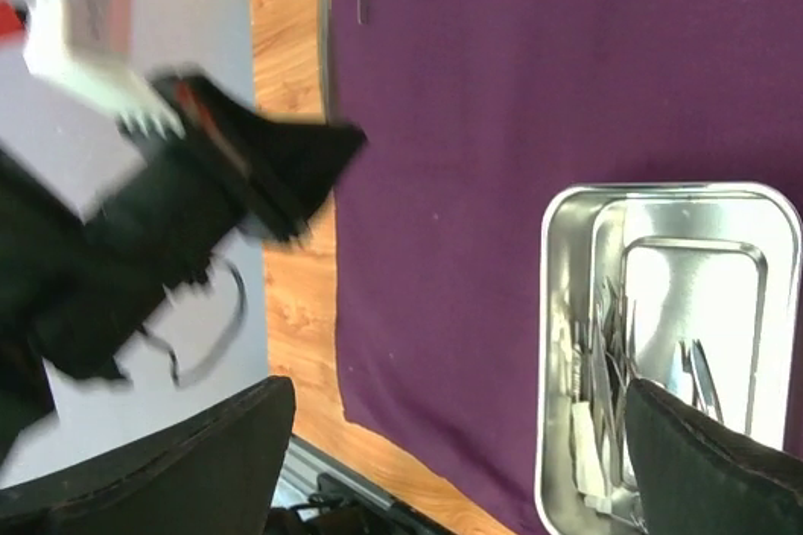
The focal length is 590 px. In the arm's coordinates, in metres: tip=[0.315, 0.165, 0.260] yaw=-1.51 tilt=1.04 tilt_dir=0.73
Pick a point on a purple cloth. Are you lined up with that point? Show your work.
Purple cloth: pixel (505, 79)
Going straight down, the gripper lands at: (798, 313)
Error right in the picture ≈ -0.217 m
Error up in the picture ≈ 0.158 m
Picture right, in the arm's axes = (cos(yaw), sin(yaw)) = (cos(-1.51), sin(-1.51)) = (0.061, -0.998)
Picture up, in the arm's axes = (-sin(yaw), cos(yaw)) = (0.998, 0.061)
Move = error right × picture right + error up × picture up = -0.217 × (0.061, -0.998) + 0.158 × (0.998, 0.061) = (0.144, 0.226) m
Target = tip + move = (0.315, 0.165) + (0.144, 0.226) = (0.459, 0.391) m
Distance to move = √(0.144² + 0.226²) = 0.268 m
Lined up (within 0.02 m)? 0.268 ≥ 0.02, so no
